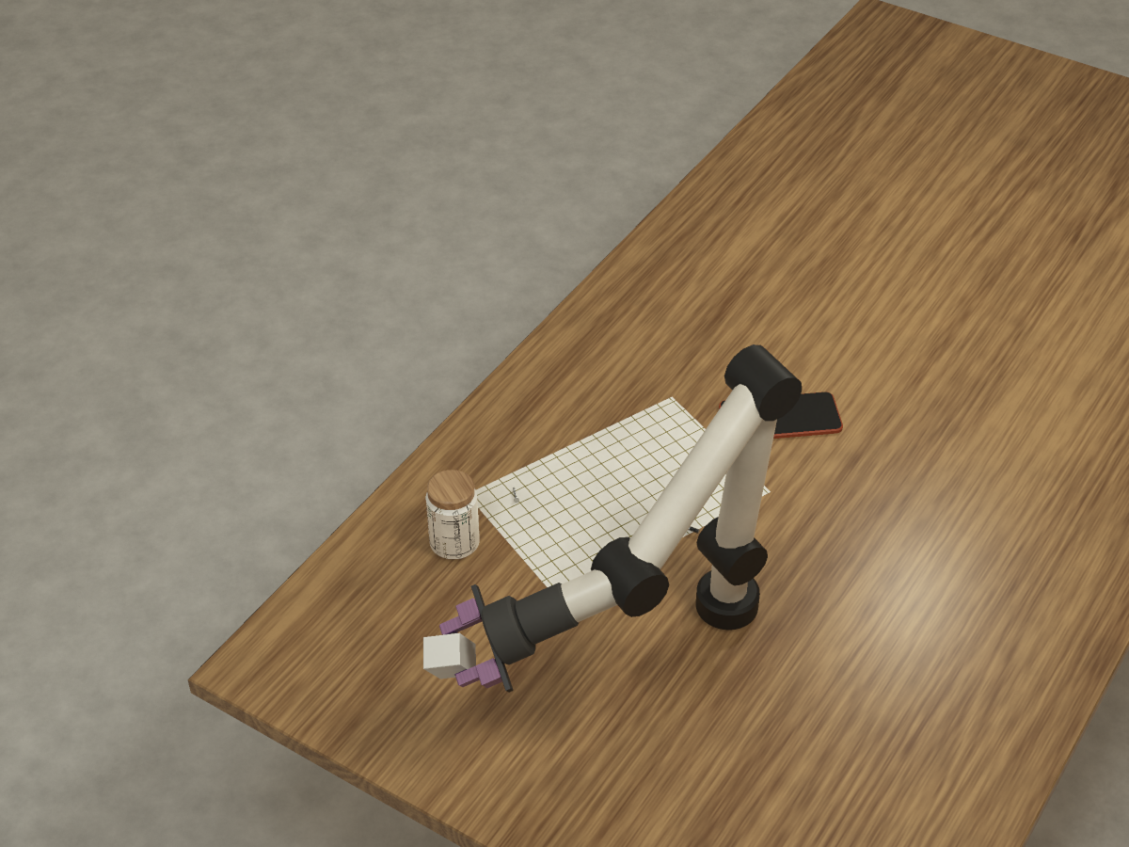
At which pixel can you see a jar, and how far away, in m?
(453, 514), 2.184 m

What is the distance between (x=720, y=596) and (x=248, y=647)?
1.864ft

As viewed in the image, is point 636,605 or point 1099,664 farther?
point 1099,664

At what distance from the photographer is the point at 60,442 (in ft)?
10.731

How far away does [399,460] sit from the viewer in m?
3.233

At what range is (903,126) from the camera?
9.560ft

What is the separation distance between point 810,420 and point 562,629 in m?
0.652

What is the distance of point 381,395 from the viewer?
335.6 cm

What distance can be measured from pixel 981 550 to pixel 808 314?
1.593ft

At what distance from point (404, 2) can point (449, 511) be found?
2.461 metres

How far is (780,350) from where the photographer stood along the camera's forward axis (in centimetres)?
252.5

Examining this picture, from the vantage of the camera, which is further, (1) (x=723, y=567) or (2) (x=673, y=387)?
(2) (x=673, y=387)

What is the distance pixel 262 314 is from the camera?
11.563ft

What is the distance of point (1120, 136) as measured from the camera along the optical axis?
9.483 ft

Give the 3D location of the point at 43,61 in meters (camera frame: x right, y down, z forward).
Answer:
(-1.214, -0.843, 4.176)

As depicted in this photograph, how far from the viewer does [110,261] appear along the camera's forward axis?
364.7cm

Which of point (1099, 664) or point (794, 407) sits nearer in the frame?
point (1099, 664)

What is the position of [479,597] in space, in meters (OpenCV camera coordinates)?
(-0.092, 0.188, 1.939)
